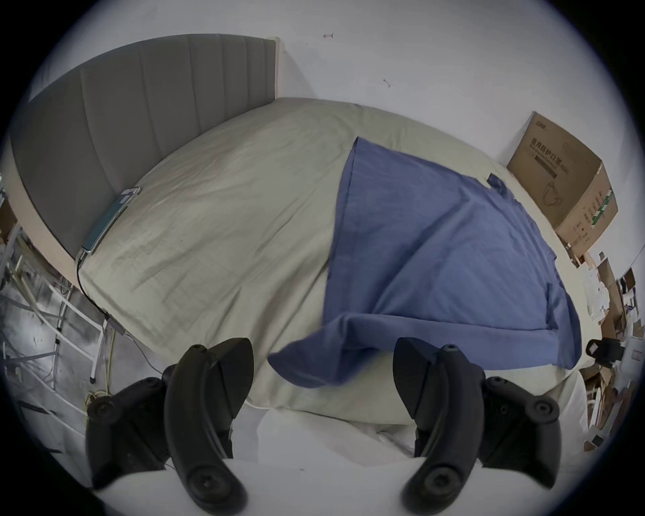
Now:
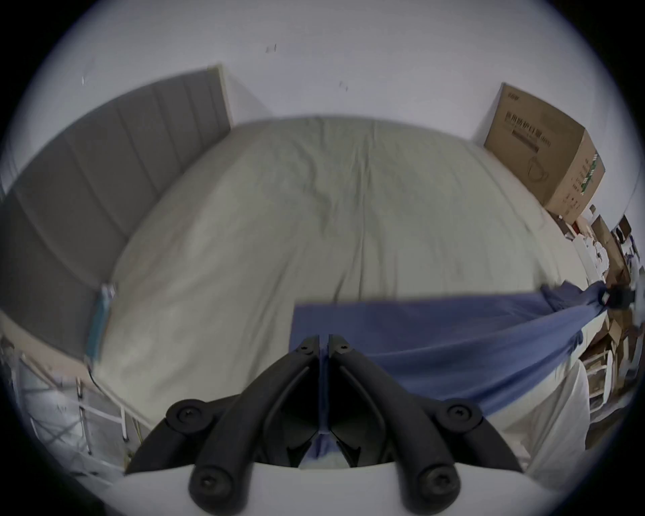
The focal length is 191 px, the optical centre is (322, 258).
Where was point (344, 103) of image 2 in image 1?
[384, 99]
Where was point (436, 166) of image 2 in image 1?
[460, 162]
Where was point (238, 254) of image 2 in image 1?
[276, 171]
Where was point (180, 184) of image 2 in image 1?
[222, 127]
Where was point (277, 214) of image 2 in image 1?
[316, 154]
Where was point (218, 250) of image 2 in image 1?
[256, 167]
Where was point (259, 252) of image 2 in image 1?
[296, 173]
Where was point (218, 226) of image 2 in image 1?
[259, 153]
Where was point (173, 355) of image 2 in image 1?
[182, 238]
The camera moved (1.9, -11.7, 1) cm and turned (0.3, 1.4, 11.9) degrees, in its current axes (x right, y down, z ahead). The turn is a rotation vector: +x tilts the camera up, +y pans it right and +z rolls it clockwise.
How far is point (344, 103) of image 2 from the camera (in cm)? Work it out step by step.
Same point in image 1: (384, 99)
Lens distortion: too large to triangulate
Estimated depth ≈ 74.1 cm
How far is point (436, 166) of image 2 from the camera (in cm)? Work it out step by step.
Same point in image 1: (460, 162)
Lens distortion: too large to triangulate
Estimated depth ≈ 47.5 cm
